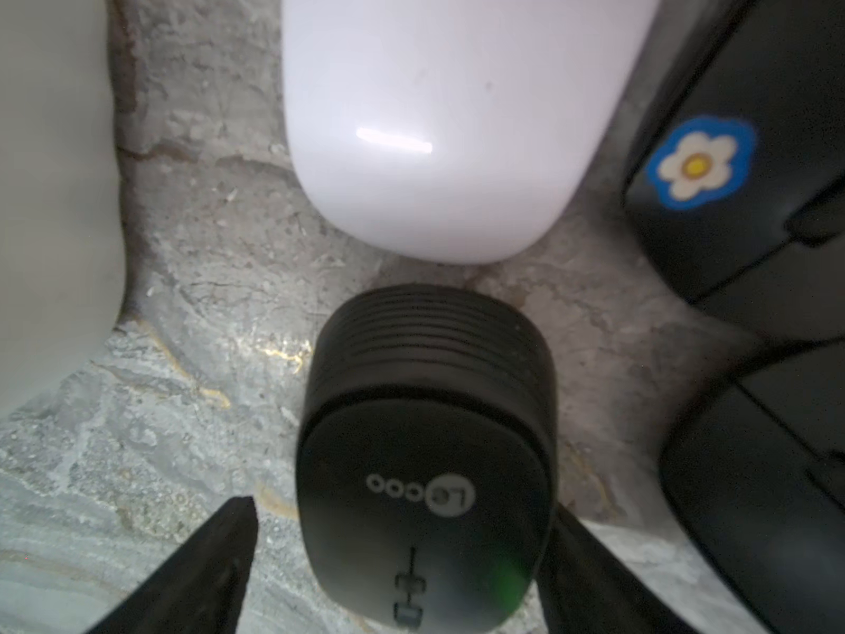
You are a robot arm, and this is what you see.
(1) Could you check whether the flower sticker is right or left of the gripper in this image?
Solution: right
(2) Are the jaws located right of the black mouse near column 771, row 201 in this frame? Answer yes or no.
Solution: no
